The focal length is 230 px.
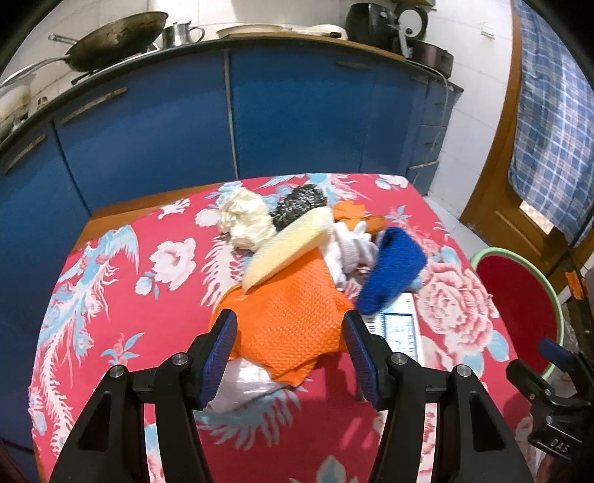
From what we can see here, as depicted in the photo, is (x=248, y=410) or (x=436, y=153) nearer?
(x=248, y=410)

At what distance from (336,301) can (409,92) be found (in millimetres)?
927

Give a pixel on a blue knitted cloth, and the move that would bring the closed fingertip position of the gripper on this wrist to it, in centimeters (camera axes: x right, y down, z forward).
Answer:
(395, 273), offset (6.9, -2.2, 1.0)

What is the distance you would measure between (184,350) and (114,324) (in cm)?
9.1

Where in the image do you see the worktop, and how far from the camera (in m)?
(123,297), 0.194 m

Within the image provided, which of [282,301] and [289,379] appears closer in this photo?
[289,379]

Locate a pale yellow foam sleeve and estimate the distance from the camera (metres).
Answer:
(288,247), 0.167 metres

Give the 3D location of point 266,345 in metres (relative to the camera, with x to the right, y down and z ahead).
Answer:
(-0.015, 0.055, 0.129)

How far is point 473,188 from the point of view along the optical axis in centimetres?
100.6

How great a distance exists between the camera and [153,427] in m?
0.12

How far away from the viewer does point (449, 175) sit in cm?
112.1

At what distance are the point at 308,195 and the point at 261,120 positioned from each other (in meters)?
0.36

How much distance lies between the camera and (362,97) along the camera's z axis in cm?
57.3

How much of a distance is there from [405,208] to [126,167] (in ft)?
1.74

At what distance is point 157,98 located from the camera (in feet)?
1.03

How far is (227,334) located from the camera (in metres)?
0.10

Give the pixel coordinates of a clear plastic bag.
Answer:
[241, 385]

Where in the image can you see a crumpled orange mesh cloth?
[288, 320]

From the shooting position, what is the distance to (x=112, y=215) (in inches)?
11.38

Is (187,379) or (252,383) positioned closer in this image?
(187,379)

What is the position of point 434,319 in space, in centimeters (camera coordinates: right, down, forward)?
(13.5, 6.3, 18.0)

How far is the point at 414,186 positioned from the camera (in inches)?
44.72

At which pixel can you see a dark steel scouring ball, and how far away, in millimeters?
(299, 203), 239 millimeters
